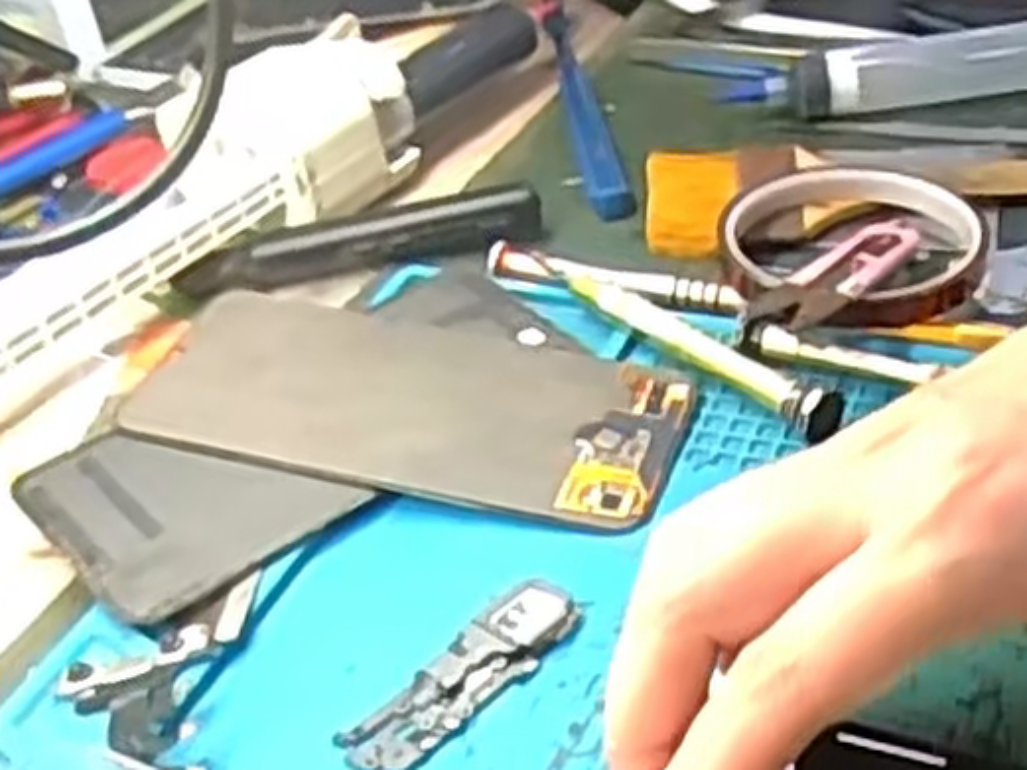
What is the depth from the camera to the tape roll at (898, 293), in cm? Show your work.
Edges: (721, 245), (991, 245)
True size across the view ≈ 8.8 cm
Size in the image = 991 − 721 = 270 px
Focal length ≈ 1440 px
Distance from the camera = focal length × true size / size in the image = 1440 × 8.8 / 270 = 46.9 cm
